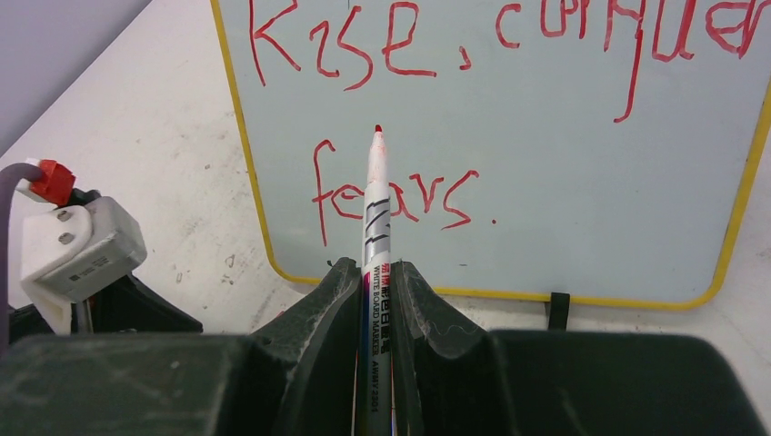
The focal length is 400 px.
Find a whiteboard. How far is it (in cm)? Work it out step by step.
Pixel: (574, 115)
Opposite edges: (245, 154), (760, 154)
Size in the image = 760 - 245 = 515 px
Physical size ≈ 34.7 cm
Depth = focal length * physical size / size in the image = 400 * 34.7 / 515 = 27.0 cm
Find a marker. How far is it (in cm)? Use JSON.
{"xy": [373, 372], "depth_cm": 10.9}
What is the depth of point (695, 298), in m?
0.28
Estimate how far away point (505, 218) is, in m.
0.29
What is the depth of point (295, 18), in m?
0.27
